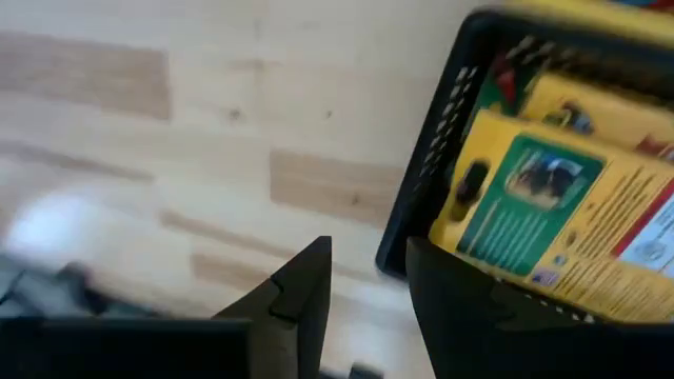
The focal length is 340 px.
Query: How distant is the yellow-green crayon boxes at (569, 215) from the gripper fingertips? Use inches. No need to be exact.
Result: 3 in
